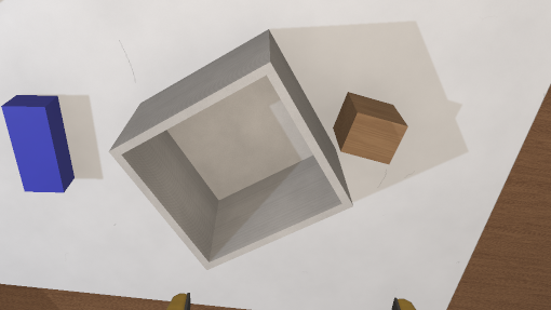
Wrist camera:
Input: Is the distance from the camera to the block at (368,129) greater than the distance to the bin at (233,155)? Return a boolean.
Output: false
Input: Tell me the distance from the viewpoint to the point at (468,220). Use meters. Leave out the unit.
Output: 0.42
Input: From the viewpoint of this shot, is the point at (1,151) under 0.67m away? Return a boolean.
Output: true
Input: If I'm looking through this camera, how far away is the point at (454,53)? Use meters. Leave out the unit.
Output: 0.34
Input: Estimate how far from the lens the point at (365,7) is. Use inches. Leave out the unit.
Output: 13
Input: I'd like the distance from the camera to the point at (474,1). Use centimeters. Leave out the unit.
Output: 32
